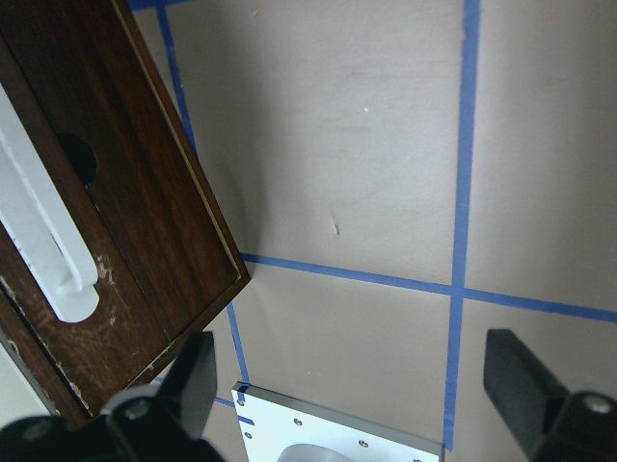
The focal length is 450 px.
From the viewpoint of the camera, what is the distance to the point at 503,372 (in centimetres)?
12.8

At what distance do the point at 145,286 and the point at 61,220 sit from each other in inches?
3.93

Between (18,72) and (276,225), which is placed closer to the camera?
(18,72)

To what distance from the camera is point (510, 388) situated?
0.12m

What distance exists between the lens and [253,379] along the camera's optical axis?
0.54 metres

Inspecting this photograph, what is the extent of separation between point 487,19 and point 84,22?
0.28 metres

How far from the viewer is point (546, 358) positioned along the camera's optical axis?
35.7 cm

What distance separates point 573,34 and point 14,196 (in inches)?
13.14

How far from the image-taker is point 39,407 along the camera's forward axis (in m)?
0.28

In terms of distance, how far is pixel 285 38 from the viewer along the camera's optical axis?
0.33 meters

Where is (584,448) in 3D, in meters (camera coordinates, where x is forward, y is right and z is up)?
(0.087, 0.052, -0.043)

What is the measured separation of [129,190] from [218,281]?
0.382 ft

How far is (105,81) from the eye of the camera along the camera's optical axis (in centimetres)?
33.7

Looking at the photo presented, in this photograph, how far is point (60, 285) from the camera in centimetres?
28.4

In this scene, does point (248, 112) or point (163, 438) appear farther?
point (248, 112)

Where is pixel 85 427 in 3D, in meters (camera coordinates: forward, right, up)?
(0.097, -0.050, -0.043)

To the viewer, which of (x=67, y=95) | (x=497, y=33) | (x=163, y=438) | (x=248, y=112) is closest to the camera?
(x=163, y=438)

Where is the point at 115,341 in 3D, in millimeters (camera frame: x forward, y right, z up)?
(319, -142, -79)

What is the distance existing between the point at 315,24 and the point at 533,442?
0.934 feet

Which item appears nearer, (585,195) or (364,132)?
(585,195)

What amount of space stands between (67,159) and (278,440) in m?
0.41

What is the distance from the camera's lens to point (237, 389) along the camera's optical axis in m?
0.55

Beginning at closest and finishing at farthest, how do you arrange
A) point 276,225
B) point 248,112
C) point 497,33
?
point 497,33 → point 248,112 → point 276,225
